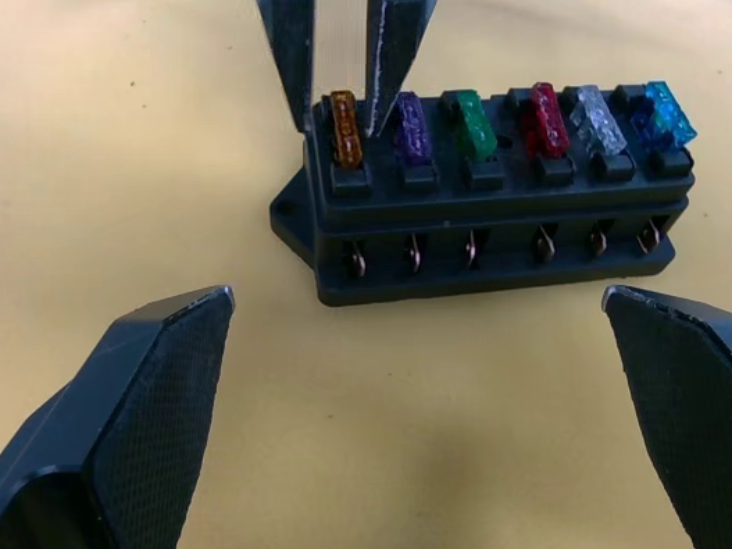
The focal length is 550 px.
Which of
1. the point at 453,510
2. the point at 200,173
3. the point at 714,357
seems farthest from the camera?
the point at 200,173

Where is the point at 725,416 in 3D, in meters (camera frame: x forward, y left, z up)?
(0.067, -0.045, -0.018)

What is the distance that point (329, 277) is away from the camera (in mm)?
128

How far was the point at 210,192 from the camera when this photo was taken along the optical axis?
0.155 m

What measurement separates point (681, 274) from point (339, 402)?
10.2cm

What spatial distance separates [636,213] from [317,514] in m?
0.101

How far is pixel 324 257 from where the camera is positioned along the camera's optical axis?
12.7cm

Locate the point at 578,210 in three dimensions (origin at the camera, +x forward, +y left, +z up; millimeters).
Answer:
(128, -50, 15)

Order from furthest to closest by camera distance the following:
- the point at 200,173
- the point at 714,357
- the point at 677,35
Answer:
the point at 677,35 > the point at 200,173 > the point at 714,357

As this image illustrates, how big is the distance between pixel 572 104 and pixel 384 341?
76 millimetres

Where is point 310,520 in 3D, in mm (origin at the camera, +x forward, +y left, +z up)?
(110, 11, -49)

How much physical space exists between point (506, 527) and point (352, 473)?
0.033 metres

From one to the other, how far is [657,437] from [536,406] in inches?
1.69

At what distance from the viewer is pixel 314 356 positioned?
0.431 feet

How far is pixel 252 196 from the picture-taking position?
156mm

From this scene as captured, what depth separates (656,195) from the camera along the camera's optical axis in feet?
0.424

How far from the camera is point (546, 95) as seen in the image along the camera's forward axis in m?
0.129

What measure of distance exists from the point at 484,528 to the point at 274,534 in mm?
42

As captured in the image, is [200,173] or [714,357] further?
[200,173]

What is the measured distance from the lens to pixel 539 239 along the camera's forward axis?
133 mm

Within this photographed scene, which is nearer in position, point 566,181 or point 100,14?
point 566,181

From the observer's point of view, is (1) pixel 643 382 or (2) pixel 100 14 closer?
(1) pixel 643 382

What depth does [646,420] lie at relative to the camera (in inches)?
3.49
